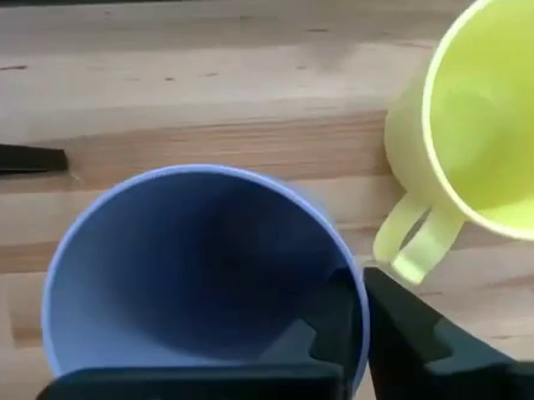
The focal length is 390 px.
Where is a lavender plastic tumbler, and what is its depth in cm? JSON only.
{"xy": [203, 277], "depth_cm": 14.5}
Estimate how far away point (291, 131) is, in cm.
21.6
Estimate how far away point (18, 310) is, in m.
0.22
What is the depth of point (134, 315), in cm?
11.2
